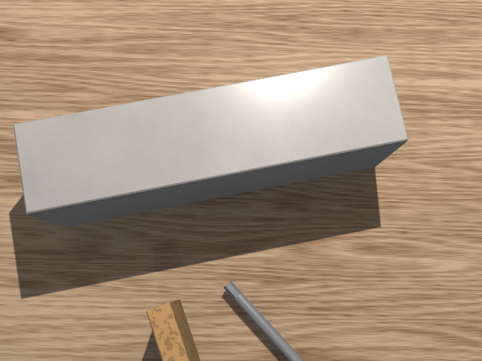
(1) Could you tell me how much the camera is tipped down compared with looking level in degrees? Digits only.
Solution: 81
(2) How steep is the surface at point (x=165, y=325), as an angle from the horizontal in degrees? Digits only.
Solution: 0
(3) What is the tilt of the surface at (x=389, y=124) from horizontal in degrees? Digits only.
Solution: 0
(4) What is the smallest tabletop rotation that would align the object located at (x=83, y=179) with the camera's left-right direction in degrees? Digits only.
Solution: 11
